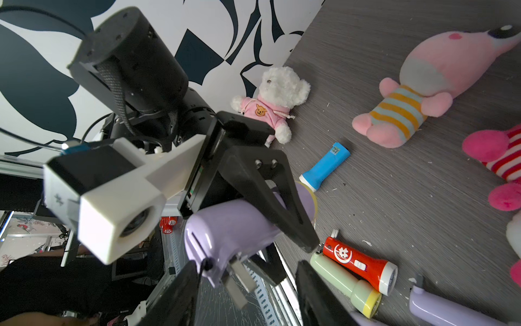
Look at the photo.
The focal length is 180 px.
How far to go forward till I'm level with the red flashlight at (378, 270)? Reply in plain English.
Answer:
The fingertips would draw level with the red flashlight at (378, 270) after a forward move of 13.1 cm.
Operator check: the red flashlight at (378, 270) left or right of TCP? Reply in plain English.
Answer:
With respect to the fingers, the red flashlight at (378, 270) is located on the right.
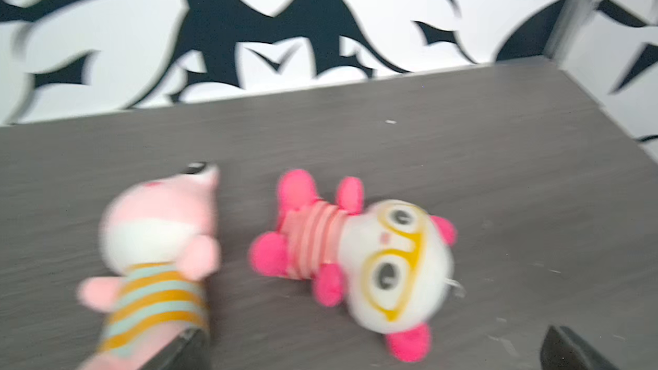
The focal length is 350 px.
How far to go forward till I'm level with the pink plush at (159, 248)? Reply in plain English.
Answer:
The fingertips would draw level with the pink plush at (159, 248) after a forward move of 18.0 cm.
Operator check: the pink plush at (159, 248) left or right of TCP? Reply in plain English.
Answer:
With respect to the fingers, the pink plush at (159, 248) is located on the left.
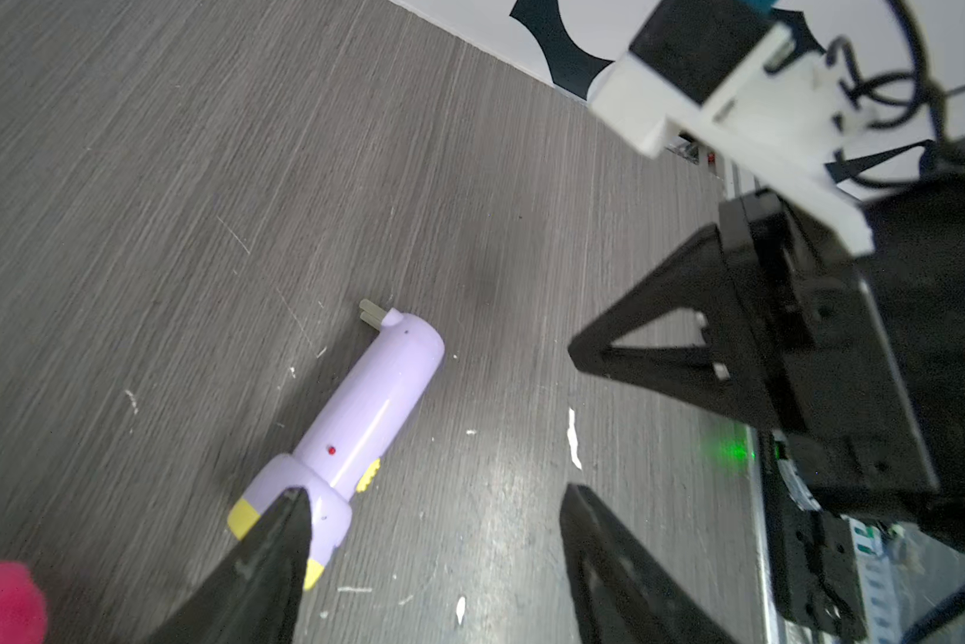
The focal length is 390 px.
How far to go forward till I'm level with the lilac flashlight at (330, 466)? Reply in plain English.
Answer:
The fingertips would draw level with the lilac flashlight at (330, 466) after a forward move of 5.8 cm.
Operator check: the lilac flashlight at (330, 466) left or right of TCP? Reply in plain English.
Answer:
With respect to the fingers, the lilac flashlight at (330, 466) is located on the left.
